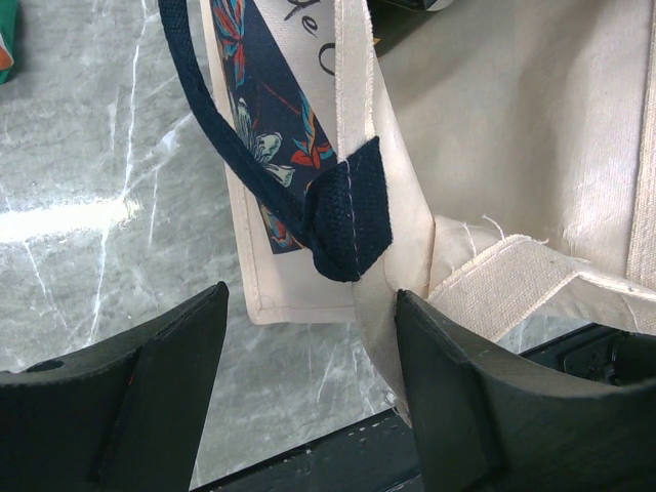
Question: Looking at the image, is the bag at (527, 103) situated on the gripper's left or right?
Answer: Right.

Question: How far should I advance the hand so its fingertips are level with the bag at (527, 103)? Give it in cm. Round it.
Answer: Around 13 cm.

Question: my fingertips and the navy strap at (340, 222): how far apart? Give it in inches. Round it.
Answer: Around 2 in.

